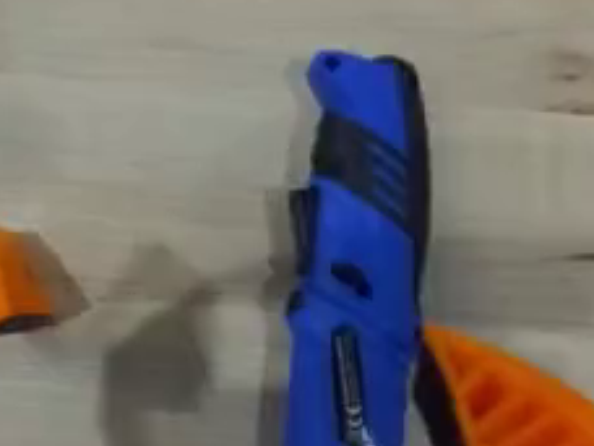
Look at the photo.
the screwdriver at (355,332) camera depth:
363 millimeters
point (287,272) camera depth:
405 millimeters
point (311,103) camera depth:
412 millimeters
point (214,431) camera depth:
397 millimeters
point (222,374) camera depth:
399 millimeters
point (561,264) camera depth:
416 millimeters
